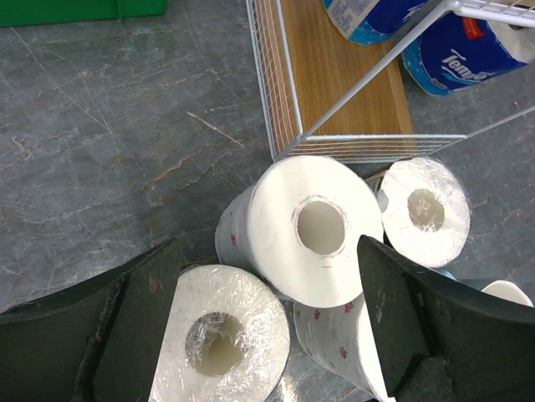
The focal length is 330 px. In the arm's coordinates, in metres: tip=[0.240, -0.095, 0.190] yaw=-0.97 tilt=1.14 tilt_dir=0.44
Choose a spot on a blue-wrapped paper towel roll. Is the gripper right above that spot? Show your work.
Blue-wrapped paper towel roll: pixel (461, 52)
Spot straight below the gripper: (211, 262)
Error right in the picture ≈ 0.245 m
Error up in the picture ≈ 0.218 m
Picture right, in the arm's axes = (cos(yaw), sin(yaw)) = (cos(-0.97), sin(-0.97)) = (0.565, -0.825)
Picture up, in the arm's axes = (-sin(yaw), cos(yaw)) = (0.825, 0.565)
Move = error right × picture right + error up × picture up = 0.245 × (0.565, -0.825) + 0.218 × (0.825, 0.565) = (0.318, -0.079) m
New position = tip + move = (0.240, -0.095) + (0.318, -0.079) = (0.558, -0.174) m
Distance to move = √(0.318² + (-0.079)²) = 0.328 m
Lined up (within 0.02 m)? 0.328 ≥ 0.02, so no
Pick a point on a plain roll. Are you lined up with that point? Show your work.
Plain roll: pixel (292, 229)
Spot straight below the gripper: (211, 262)
Error right in the picture ≈ 0.039 m
Error up in the picture ≈ 0.017 m
Picture right, in the arm's axes = (cos(yaw), sin(yaw)) = (cos(-0.97), sin(-0.97)) = (0.565, -0.825)
Picture up, in the arm's axes = (-sin(yaw), cos(yaw)) = (0.825, 0.565)
Move = error right × picture right + error up × picture up = 0.039 × (0.565, -0.825) + 0.017 × (0.825, 0.565) = (0.036, -0.023) m
New position = tip + move = (0.240, -0.095) + (0.036, -0.023) = (0.276, -0.118) m
Distance to move = √(0.036² + (-0.023)²) = 0.043 m
Lined up (within 0.02 m)? 0.043 ≥ 0.02, so no
